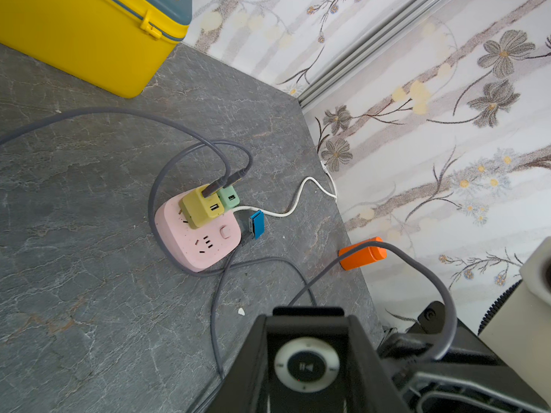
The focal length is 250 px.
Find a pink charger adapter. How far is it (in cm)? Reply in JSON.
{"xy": [198, 247], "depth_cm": 31.9}
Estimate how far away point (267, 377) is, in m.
0.081
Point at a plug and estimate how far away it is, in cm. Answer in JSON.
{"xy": [200, 208], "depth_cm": 30.0}
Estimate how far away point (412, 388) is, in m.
0.098
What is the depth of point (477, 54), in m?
0.629
